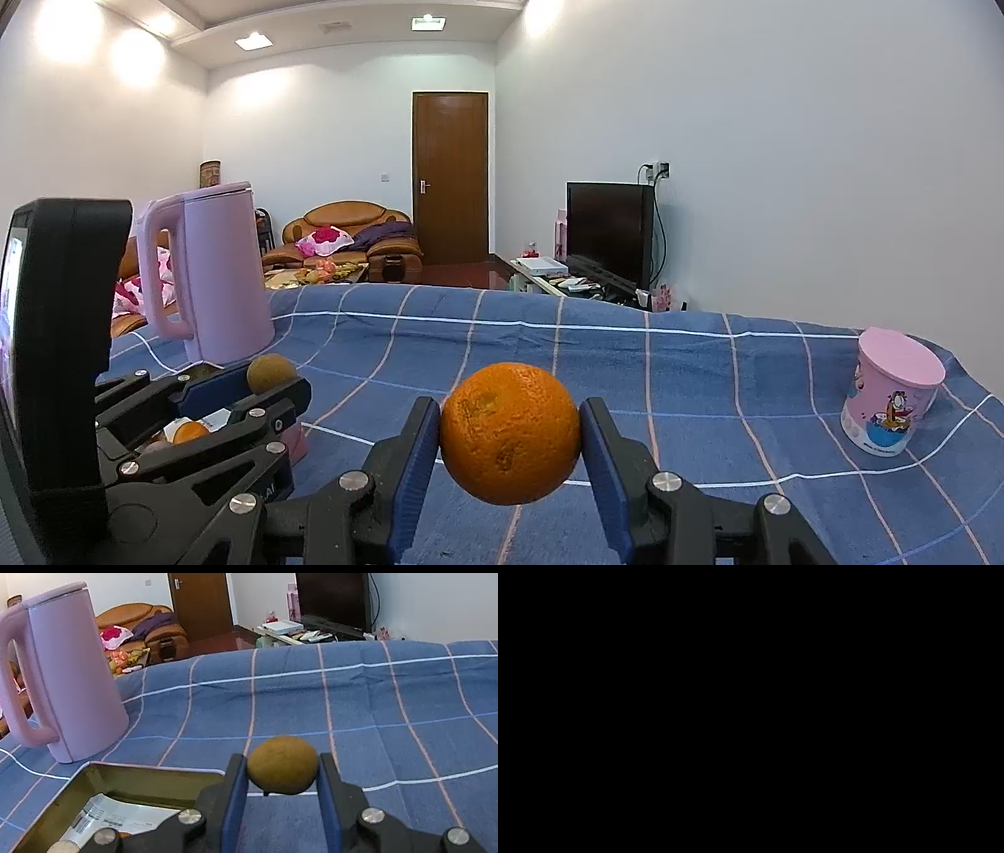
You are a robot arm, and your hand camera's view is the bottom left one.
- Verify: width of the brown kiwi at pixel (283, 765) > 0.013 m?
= Yep
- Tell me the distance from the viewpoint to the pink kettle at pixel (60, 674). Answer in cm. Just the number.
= 26.4
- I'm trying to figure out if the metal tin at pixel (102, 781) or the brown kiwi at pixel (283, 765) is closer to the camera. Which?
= brown kiwi
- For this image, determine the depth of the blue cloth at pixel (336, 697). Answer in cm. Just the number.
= 34.0
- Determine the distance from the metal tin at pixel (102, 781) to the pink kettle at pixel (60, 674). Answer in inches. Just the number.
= 5.8
